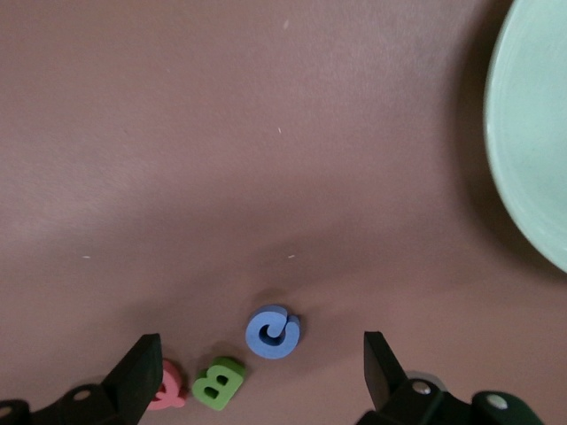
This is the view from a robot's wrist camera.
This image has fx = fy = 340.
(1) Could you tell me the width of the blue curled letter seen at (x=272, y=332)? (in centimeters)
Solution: Maybe 3.2 centimeters.
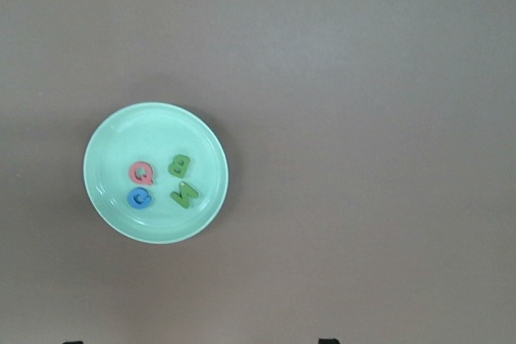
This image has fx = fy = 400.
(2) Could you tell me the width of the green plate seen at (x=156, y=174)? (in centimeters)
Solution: Maybe 20.0 centimeters.
